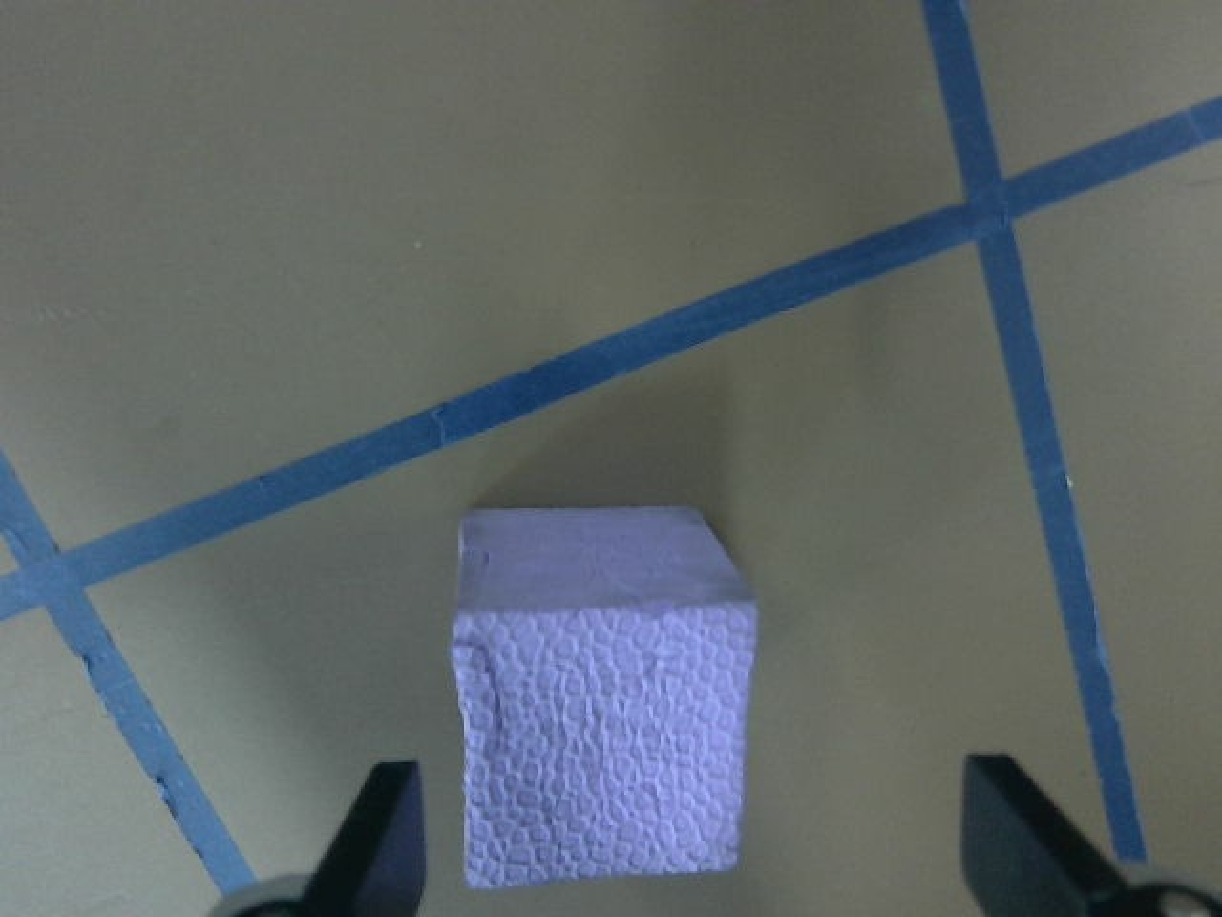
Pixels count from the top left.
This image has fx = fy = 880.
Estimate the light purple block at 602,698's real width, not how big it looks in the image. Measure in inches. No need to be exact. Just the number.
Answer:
2
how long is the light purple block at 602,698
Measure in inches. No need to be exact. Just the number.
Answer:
3
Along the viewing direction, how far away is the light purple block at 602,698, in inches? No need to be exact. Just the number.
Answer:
6
